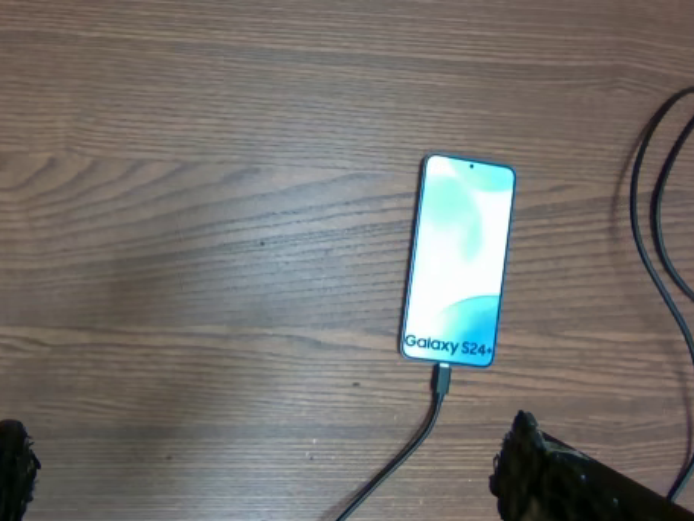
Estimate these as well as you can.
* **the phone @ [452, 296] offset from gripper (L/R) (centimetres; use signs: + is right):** 13.8
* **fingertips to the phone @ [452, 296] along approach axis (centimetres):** 26.5
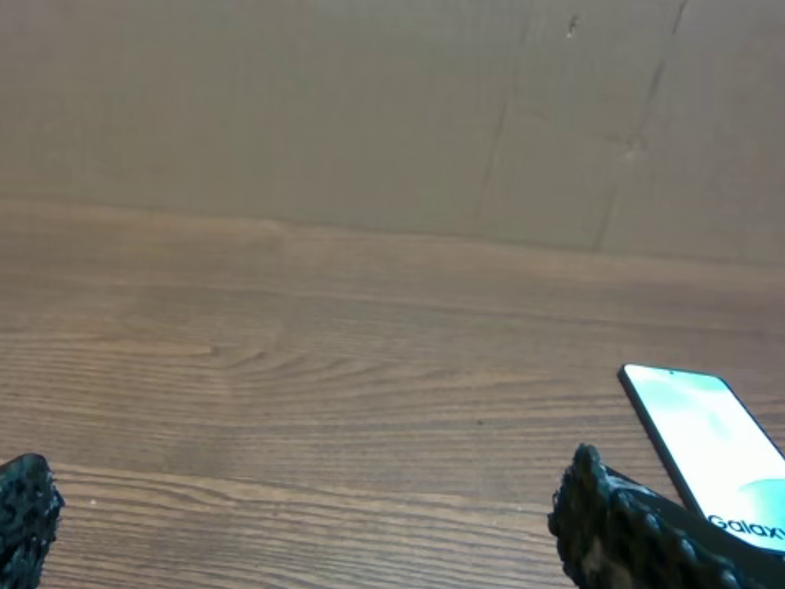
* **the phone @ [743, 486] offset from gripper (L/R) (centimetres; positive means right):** 25.5
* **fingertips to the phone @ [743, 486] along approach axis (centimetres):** 16.2
